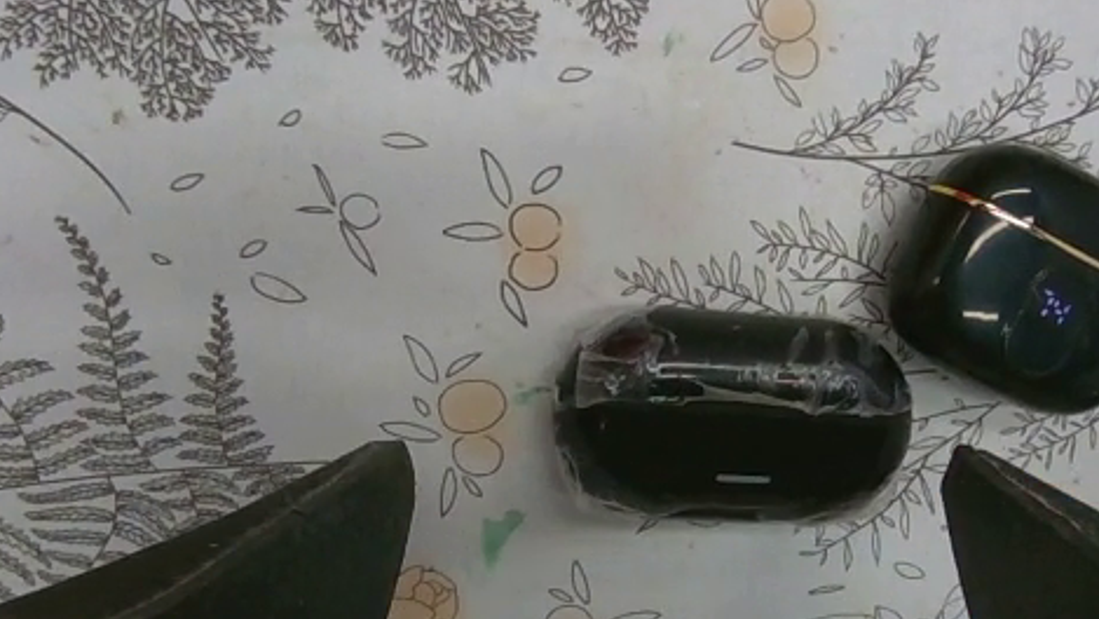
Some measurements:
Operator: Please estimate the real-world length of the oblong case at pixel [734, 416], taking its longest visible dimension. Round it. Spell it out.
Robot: Six centimetres
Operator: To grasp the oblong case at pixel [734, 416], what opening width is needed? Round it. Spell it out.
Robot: Four centimetres
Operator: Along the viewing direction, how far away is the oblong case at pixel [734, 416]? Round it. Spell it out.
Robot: Sixteen centimetres
